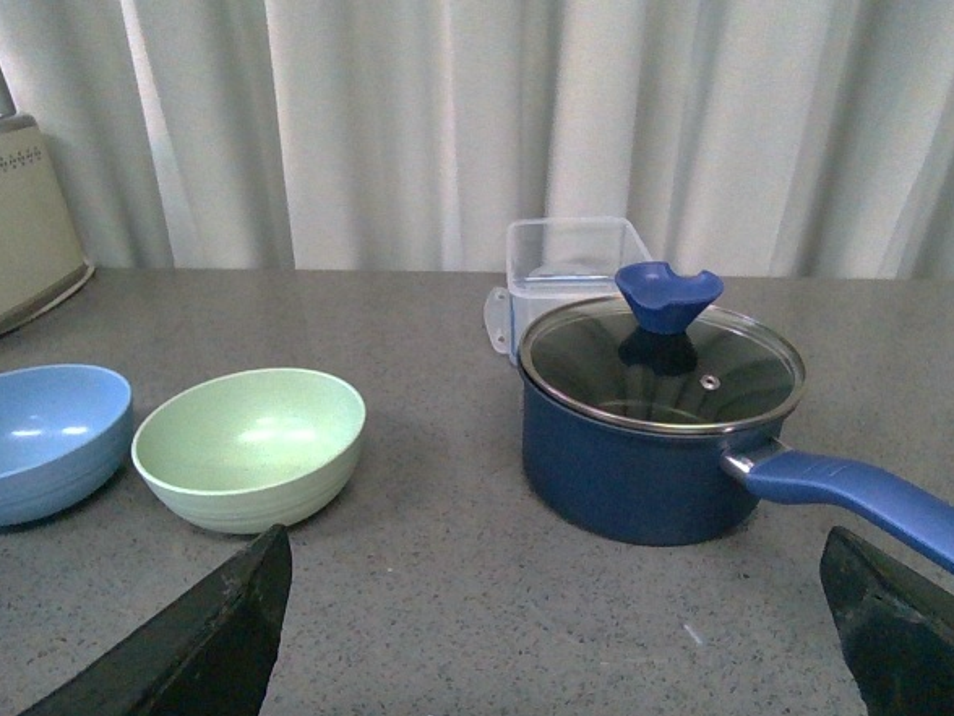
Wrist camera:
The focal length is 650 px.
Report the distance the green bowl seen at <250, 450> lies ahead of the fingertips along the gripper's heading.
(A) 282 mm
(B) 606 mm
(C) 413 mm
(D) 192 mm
A
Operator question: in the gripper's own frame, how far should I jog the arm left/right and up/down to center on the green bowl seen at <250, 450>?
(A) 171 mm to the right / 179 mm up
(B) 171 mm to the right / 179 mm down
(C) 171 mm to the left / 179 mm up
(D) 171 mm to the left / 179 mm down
D
